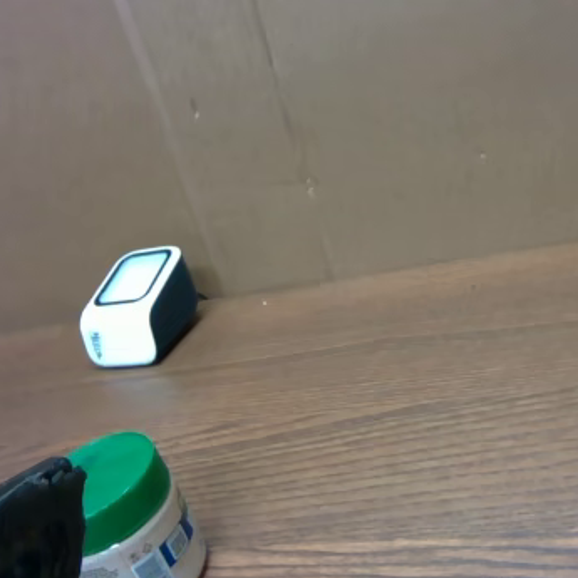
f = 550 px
> Determine whether the jar seen at column 144, row 548 is within 0.1 m of the end-effector fingertips.
(1) No
(2) Yes
1
